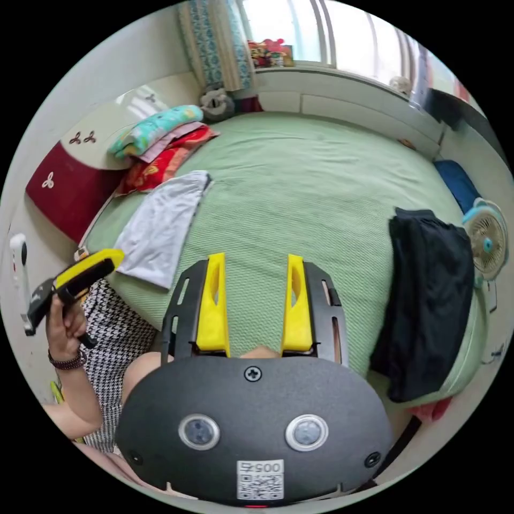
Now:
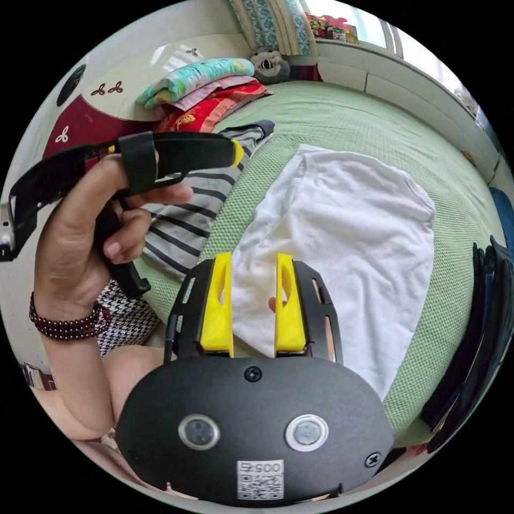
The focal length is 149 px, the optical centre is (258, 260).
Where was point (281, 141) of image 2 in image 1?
[219, 186]
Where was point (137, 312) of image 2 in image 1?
[128, 337]
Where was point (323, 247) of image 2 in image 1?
[244, 254]
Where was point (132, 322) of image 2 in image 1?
[124, 348]
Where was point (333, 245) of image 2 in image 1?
[250, 252]
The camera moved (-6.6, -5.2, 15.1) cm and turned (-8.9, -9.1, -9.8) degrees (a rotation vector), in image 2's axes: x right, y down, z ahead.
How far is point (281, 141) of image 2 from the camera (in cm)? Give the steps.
In image 1: (219, 186)
Lens distortion: too large to triangulate
Estimated depth ≈ 30.4 cm
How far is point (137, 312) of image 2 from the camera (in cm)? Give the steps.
In image 1: (128, 337)
Lens distortion: too large to triangulate
Estimated depth ≈ 56.2 cm
